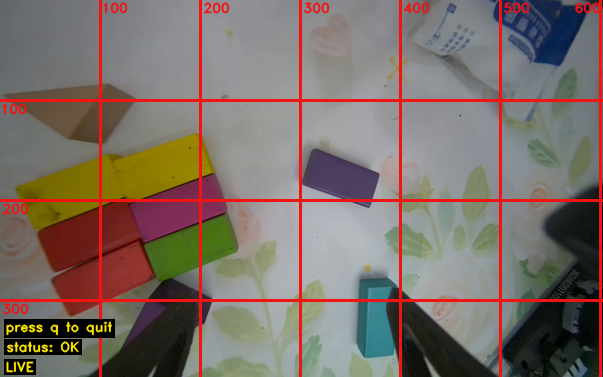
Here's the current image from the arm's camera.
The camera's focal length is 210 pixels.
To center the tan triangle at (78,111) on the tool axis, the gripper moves 0.137 meters to the left and 0.065 meters up.
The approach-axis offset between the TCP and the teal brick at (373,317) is 0.055 meters.
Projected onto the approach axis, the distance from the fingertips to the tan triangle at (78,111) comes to 0.076 meters.
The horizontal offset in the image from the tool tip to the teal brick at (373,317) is 0.070 meters to the right.
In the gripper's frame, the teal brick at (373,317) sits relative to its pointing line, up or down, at 0.097 meters down.
